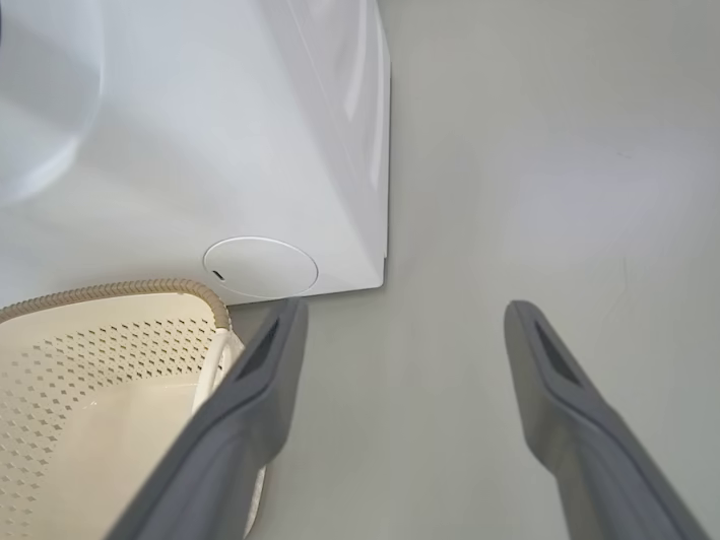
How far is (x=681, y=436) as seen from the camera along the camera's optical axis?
37.7cm

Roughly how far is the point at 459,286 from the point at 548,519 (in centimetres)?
21.5

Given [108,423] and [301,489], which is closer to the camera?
[301,489]

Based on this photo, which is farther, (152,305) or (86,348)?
(86,348)

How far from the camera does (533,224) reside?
0.52m

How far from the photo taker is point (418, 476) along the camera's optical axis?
0.42 metres

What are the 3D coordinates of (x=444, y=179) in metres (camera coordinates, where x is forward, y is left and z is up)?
(0.586, -0.102, 0.109)

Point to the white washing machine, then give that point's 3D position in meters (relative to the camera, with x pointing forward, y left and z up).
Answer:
(197,71), at (0.302, 0.099, 0.121)

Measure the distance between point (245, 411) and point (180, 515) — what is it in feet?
0.06

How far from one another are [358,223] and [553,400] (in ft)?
1.21

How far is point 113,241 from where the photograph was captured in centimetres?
45.7

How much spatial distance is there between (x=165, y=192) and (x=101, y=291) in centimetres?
11.9

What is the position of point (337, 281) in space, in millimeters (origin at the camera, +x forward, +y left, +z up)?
(505, 21, -11)

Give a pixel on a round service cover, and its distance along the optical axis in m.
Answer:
(260,266), 0.484 m

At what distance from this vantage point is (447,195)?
0.57 meters

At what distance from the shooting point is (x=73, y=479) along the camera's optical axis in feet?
1.68

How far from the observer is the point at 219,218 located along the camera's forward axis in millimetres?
424

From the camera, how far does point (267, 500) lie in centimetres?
44.4

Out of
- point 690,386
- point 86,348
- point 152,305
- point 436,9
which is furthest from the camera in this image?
point 436,9
